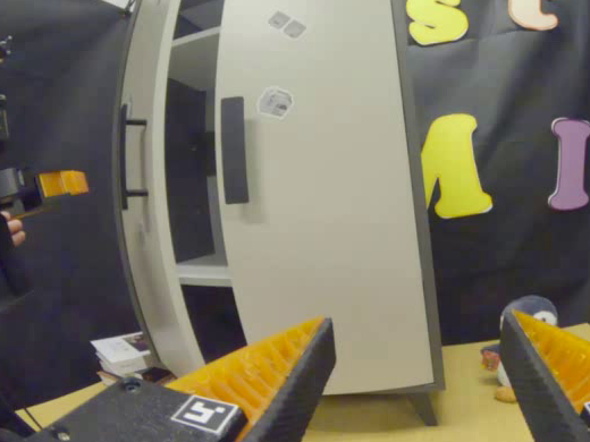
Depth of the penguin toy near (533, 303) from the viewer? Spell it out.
twenty-two inches
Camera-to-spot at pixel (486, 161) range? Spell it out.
thirty-three inches
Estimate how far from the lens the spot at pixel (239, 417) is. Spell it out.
three inches
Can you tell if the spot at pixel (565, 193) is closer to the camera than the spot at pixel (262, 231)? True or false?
false
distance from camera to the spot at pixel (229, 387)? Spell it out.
four inches
